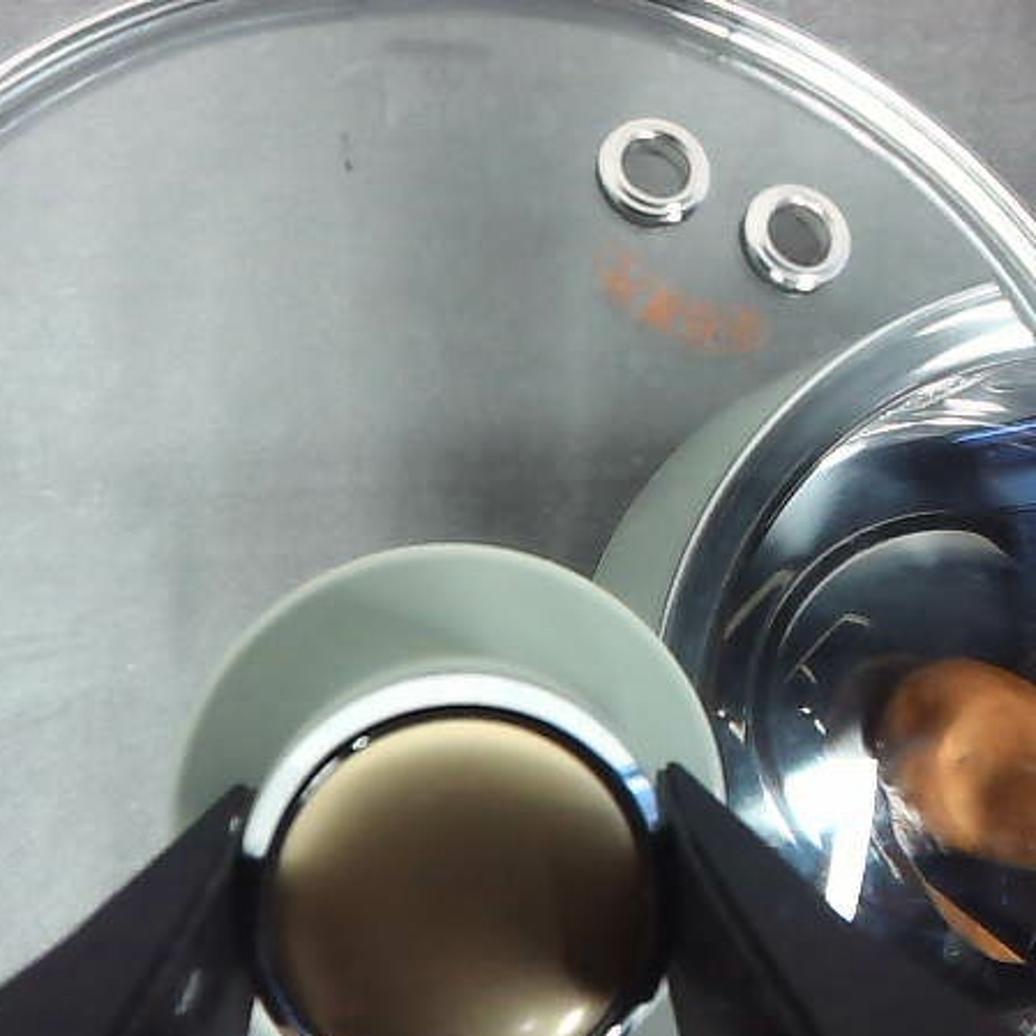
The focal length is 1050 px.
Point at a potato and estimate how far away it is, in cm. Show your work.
Location: (1000, 774)
Opposite edges: (985, 857), (1034, 684)
Size in the image = sqrt((1034 - 985)**2 + (857 - 684)**2) = 180 px
True size ~ 5.5 cm
Distance from the camera = focal length * true size / size in the image = 1050 * 5.5 / 180 = 32.1 cm
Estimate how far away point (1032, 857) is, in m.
0.310
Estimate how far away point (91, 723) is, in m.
0.394
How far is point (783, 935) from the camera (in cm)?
8.4
